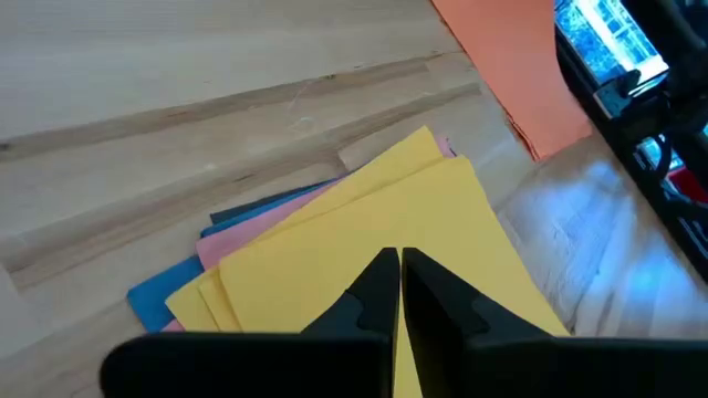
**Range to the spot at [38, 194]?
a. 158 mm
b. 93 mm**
a

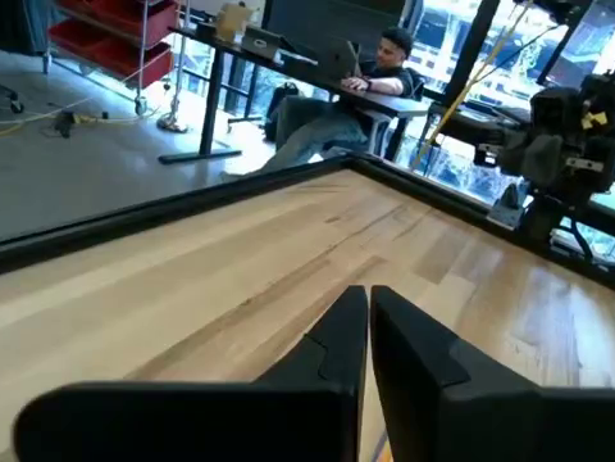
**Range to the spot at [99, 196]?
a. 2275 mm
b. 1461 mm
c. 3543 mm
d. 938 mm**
a

